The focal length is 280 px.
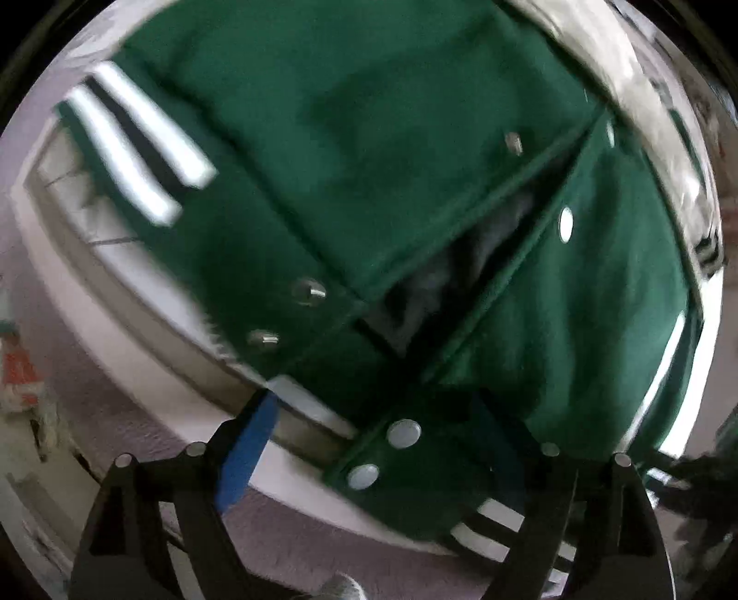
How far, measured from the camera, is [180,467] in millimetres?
57

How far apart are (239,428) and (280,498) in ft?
0.185

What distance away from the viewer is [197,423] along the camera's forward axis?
9.7 centimetres

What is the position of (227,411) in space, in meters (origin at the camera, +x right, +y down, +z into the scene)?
(-0.058, 0.040, 0.099)

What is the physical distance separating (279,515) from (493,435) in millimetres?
107

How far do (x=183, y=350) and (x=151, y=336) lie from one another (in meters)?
0.018

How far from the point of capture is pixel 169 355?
0.306 feet

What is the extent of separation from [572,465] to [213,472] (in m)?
0.102

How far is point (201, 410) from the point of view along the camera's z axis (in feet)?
0.318

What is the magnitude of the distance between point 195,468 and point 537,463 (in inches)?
3.85

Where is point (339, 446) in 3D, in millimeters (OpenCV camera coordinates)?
(-13, 56, 108)

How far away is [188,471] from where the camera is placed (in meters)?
0.057

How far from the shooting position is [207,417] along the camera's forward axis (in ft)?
0.320

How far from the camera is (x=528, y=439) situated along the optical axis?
7.5 centimetres

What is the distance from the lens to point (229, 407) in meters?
0.099

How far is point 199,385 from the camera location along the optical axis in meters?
0.096

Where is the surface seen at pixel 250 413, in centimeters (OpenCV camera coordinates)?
(-4.3, 3.6, 8.9)
